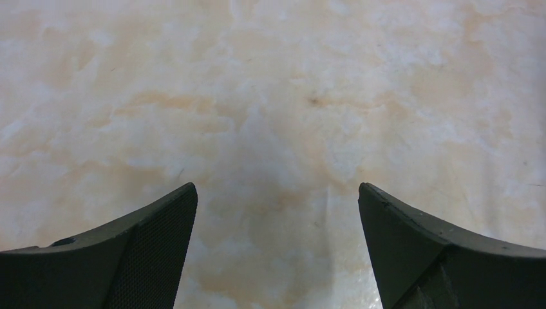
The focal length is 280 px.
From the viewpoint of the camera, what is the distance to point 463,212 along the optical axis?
184 mm

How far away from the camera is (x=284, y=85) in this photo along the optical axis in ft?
0.64

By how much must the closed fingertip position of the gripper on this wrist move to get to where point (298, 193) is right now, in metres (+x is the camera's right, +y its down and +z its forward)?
(0.013, 0.005, 0.026)

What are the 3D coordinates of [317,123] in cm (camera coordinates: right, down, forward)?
(2.7, -2.1, 19.0)

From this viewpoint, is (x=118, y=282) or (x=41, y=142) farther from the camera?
(x=41, y=142)

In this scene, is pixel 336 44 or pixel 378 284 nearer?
pixel 378 284

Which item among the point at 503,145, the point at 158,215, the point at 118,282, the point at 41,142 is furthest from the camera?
the point at 503,145

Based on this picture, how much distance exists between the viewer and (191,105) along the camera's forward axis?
184 millimetres

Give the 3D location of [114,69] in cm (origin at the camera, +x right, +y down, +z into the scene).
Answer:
(-10.9, -5.7, 18.5)

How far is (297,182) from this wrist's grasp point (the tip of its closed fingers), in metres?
0.03

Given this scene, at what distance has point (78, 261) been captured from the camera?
62mm

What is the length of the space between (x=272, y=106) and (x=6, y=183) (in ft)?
0.54

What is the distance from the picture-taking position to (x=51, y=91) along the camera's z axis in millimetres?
176

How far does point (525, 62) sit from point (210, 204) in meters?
0.27

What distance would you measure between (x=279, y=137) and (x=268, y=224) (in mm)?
56

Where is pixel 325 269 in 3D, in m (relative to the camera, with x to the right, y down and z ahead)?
(0.029, 0.068, 0.165)

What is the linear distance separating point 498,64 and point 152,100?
0.26m

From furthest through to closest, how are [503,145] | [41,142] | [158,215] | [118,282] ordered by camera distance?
1. [503,145]
2. [41,142]
3. [158,215]
4. [118,282]

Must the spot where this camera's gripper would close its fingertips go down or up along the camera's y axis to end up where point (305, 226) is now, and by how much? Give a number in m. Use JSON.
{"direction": "down", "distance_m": 0.025}

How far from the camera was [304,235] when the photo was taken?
6.65 inches

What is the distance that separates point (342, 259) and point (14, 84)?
234 mm

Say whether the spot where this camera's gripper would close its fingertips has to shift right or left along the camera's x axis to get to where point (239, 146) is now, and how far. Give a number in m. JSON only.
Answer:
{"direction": "left", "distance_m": 0.024}

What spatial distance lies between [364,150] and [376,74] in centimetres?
6.1

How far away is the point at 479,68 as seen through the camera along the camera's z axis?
0.22 m

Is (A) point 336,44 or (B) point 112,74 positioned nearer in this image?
(B) point 112,74

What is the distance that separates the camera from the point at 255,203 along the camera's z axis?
0.17 m

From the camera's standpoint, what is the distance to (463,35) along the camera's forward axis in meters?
0.22
